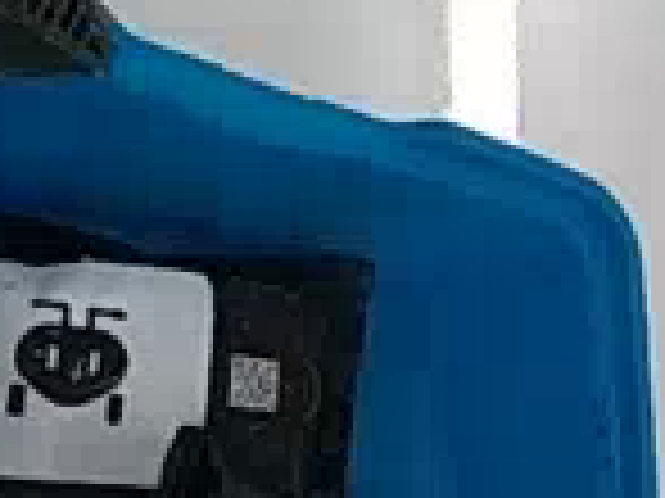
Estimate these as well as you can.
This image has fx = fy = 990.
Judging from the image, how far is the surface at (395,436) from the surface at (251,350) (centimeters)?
Around 7.2 cm, point to point.
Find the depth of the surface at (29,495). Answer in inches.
Around 9.1 in.
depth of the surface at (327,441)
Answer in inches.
About 10.5 in from the camera.
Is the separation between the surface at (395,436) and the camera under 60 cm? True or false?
true
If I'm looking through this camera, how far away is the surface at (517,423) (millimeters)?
Roughly 292 mm from the viewpoint.
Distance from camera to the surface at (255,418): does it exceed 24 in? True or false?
false
